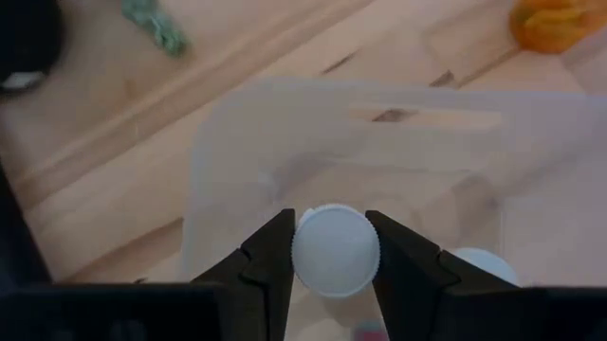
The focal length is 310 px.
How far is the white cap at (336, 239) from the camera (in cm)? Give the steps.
Physical size ≈ 2.7 cm
Edge pixels: (336, 205), (336, 297)
Apparent size = 297 - 205 = 92 px
Depth = focal length * physical size / apparent size = 310 * 2.7 / 92 = 9.1 cm
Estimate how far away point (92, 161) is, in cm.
18.5
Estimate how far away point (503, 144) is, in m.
0.169
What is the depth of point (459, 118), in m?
0.171
